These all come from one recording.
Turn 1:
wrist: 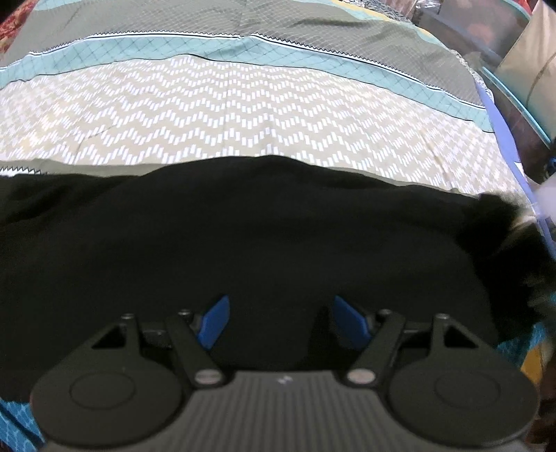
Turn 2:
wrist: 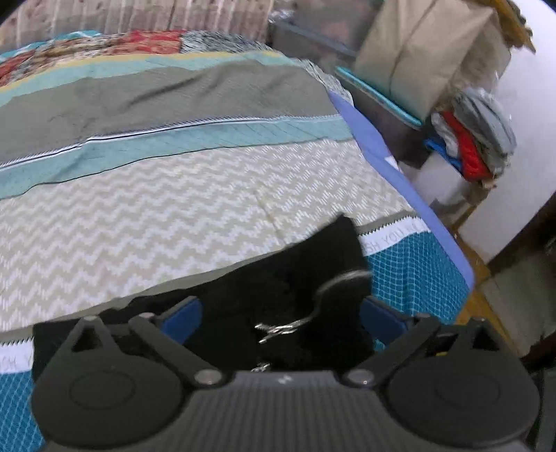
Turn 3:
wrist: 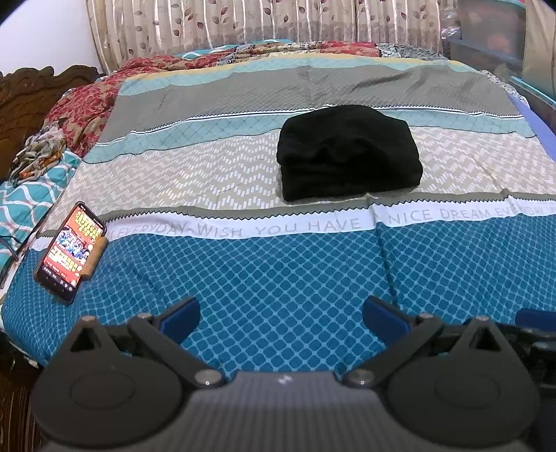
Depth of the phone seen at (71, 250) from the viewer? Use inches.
Close to 12.2 in.
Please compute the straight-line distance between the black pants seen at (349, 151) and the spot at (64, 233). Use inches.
Somewhere around 17.8 in.
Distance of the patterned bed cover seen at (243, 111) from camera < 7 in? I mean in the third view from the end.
no
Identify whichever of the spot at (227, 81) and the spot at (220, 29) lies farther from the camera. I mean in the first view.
The spot at (220, 29) is further away.
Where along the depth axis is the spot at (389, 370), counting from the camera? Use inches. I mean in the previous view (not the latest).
The camera is 2.4 in from the spot at (389, 370).
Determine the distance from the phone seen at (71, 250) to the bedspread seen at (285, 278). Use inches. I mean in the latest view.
It's about 13.5 in.
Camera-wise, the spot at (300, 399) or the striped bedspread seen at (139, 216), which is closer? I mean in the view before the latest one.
The spot at (300, 399), it seems.
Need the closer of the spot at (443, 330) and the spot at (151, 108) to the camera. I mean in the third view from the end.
It looks like the spot at (443, 330) is nearer.
